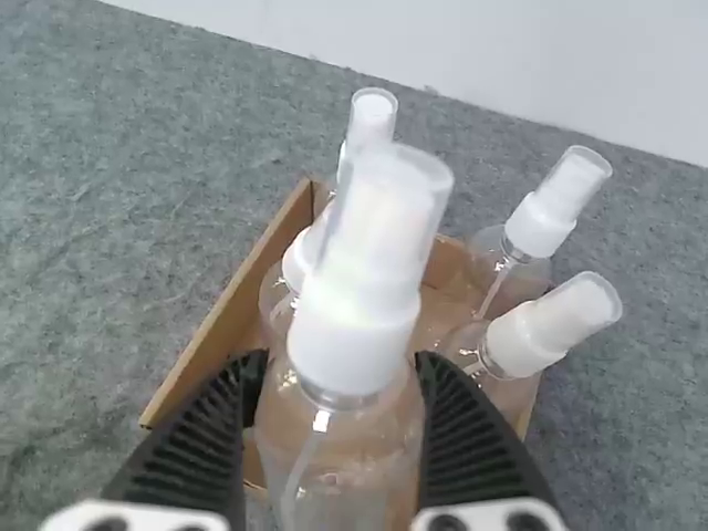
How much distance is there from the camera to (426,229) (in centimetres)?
8.8

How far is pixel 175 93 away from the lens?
16.18 inches

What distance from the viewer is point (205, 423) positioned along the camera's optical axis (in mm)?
99

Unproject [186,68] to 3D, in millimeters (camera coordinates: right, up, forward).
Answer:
(-152, 169, 428)

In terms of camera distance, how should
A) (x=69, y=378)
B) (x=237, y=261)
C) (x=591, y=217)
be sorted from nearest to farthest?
(x=69, y=378) < (x=237, y=261) < (x=591, y=217)

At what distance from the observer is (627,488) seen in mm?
302

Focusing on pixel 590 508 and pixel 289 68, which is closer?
pixel 590 508

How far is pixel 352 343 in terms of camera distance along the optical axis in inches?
3.90

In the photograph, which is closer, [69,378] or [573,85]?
[69,378]

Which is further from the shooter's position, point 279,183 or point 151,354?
point 279,183

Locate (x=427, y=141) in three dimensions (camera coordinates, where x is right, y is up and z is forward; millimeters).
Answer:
(54, 107, 426)

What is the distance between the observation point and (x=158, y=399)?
23.7 centimetres

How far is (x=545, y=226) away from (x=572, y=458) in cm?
16.7

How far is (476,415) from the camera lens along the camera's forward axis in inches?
4.09

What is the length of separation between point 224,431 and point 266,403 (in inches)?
0.73

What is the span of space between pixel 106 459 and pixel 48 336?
8.4cm

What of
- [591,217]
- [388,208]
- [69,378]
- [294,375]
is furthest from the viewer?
[591,217]

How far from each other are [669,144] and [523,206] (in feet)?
0.99

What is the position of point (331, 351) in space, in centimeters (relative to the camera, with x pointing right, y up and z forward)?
(-0.7, -1.7, 10.1)

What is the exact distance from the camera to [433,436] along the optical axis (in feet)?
0.33

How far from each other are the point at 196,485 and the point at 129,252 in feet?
0.93

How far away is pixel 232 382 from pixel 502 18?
377mm

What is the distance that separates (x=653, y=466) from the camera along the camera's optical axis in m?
0.31
